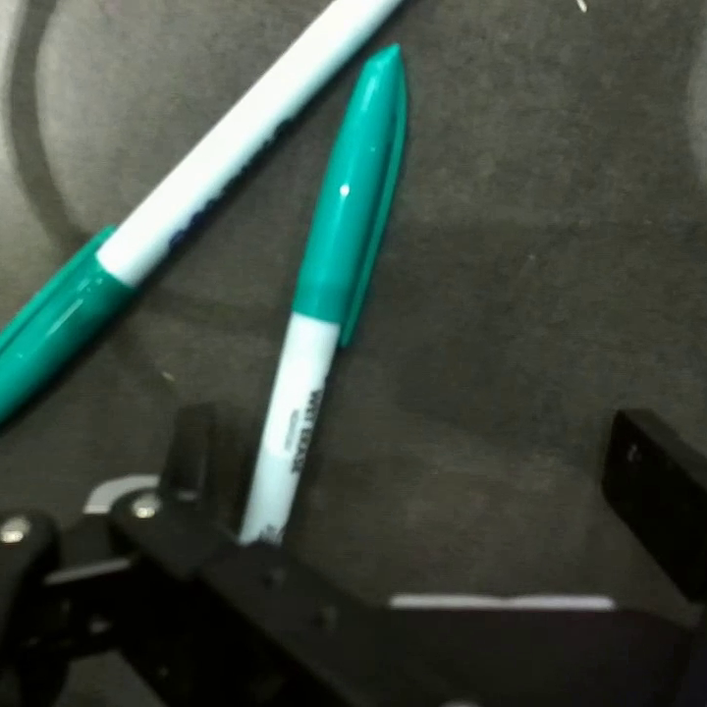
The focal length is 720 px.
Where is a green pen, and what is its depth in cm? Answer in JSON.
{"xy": [356, 192], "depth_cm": 14.0}
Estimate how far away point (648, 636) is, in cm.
8.9
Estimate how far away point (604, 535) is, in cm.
16.2
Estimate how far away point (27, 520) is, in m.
0.106
